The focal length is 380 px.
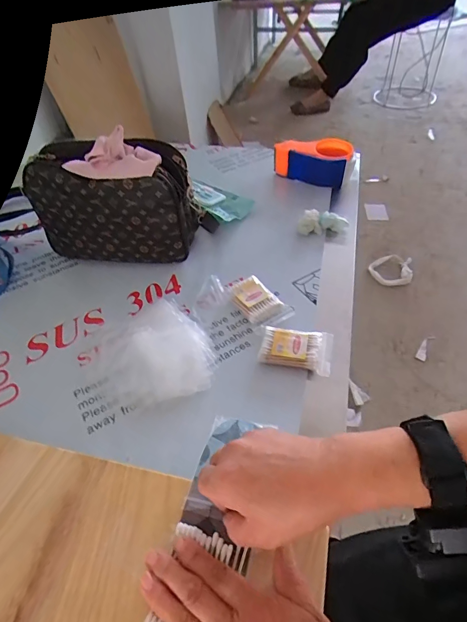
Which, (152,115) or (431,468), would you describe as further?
(152,115)

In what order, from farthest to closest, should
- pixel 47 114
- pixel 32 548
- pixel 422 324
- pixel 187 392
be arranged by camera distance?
pixel 422 324 > pixel 47 114 > pixel 187 392 > pixel 32 548

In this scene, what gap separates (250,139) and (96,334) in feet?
5.855

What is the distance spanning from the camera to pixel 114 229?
56.6 centimetres

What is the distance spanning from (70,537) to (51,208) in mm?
455

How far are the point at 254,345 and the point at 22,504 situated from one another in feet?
1.005

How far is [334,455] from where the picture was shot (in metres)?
0.259

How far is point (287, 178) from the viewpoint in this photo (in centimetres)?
80.1

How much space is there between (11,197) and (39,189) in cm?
25.0

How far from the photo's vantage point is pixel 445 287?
4.062ft

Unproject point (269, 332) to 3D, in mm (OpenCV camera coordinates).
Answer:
(47, 29, 493)

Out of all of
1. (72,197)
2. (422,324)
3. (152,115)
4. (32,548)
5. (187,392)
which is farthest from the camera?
(152,115)

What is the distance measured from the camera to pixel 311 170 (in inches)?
29.81

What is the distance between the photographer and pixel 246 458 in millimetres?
273

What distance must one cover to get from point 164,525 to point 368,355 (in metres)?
0.851

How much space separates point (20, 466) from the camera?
1.188 feet

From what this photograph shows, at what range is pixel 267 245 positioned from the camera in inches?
26.34

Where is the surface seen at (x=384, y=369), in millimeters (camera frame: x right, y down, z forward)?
(409, 159, 1016)

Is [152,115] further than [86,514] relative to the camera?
Yes

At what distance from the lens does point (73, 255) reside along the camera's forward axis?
63.3cm

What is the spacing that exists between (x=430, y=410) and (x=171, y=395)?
0.781 meters

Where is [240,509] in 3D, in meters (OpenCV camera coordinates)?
(0.005, 0.137, 0.259)

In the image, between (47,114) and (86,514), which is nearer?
(86,514)
